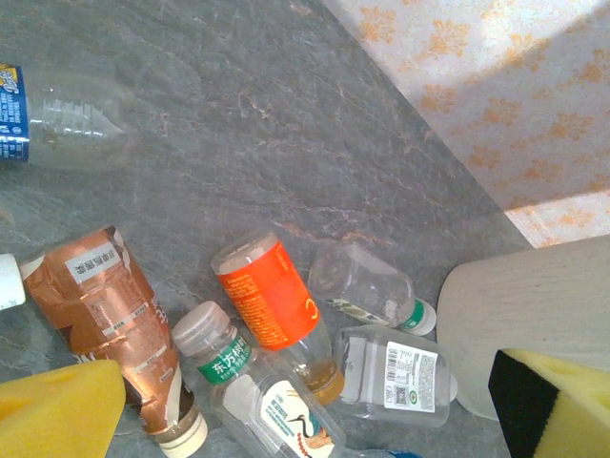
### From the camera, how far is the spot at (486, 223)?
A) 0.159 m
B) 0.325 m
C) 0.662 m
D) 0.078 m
C

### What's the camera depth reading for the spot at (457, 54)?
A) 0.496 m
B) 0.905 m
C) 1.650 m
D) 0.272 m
A

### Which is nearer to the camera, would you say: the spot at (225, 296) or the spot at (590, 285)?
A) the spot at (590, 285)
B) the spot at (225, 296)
B

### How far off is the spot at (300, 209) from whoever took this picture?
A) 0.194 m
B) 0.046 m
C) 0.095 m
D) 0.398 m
D

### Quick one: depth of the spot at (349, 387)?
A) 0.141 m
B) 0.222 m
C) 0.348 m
C

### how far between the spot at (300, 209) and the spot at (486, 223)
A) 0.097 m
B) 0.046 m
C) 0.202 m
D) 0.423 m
D

